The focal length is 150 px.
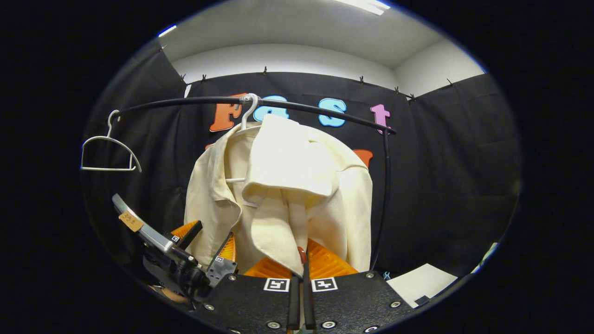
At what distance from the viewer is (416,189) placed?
0.893 m

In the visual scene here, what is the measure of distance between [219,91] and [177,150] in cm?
61.1

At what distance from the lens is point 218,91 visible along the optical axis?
907 mm

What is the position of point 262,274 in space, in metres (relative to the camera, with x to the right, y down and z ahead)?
(-0.023, 0.078, 0.073)

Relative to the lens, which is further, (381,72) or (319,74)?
(381,72)

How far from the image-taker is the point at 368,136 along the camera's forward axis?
3.058 ft

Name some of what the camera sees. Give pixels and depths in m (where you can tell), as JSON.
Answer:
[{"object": "white sheet", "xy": [422, 280]}, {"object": "black rail", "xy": [301, 105], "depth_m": 0.317}, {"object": "empty white hanger", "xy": [109, 152]}, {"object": "cream jacket", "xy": [287, 185]}]

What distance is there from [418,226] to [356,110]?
113.2 centimetres

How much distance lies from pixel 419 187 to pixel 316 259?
1.232 meters

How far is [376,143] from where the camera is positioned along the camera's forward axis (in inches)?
36.68

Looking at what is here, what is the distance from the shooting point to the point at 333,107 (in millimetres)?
924

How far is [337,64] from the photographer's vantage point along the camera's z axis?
130.0 cm

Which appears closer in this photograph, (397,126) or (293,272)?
(293,272)

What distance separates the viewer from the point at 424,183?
0.842 m

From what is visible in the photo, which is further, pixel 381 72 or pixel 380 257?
pixel 381 72

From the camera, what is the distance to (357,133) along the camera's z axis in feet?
3.055

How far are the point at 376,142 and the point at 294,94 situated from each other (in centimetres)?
69.3

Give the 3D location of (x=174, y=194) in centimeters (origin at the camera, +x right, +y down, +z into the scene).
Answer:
(-92.2, 19.9, 81.0)
